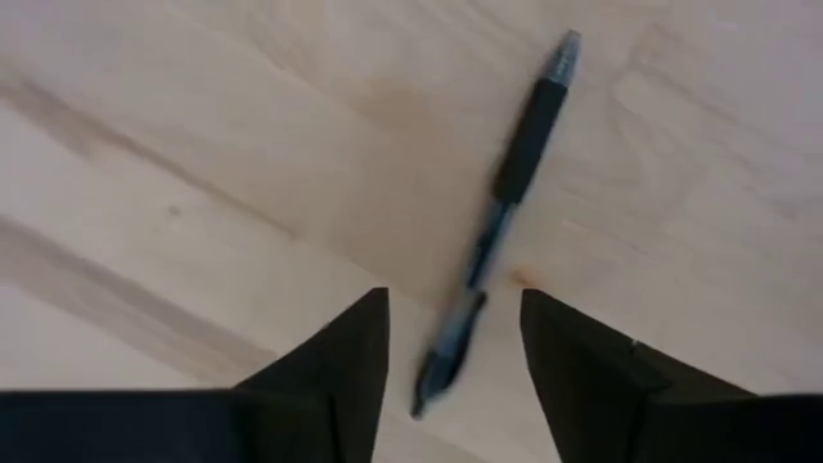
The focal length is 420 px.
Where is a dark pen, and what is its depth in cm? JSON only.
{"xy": [495, 223], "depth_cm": 16.2}
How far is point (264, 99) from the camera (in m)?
0.150
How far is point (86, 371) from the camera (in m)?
0.181
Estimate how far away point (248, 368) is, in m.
0.180
